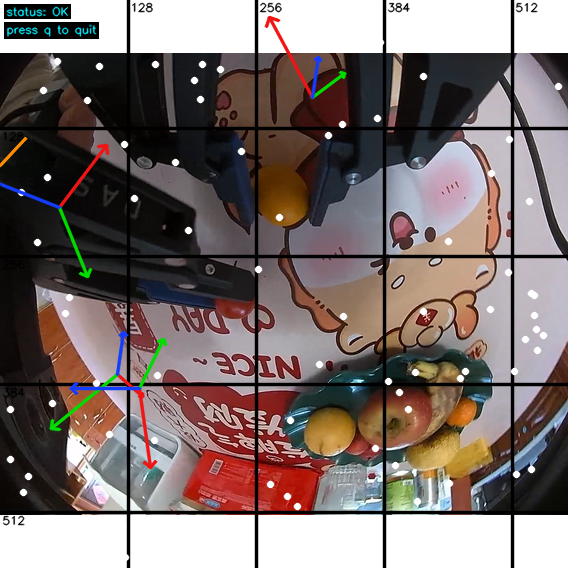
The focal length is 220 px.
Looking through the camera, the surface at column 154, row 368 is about 10.4 inches away.
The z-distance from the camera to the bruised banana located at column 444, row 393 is 4.9 inches.
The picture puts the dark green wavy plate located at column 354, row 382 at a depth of 6.8 inches.
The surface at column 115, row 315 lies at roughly 9.5 inches from the camera.
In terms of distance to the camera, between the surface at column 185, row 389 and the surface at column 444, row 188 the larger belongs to the surface at column 185, row 389.
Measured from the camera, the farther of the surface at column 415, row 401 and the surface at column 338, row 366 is the surface at column 338, row 366.
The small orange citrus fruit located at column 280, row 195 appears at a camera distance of 4.3 inches.
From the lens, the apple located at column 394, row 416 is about 5.1 inches away.
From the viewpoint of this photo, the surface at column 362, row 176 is 3.0 inches away.
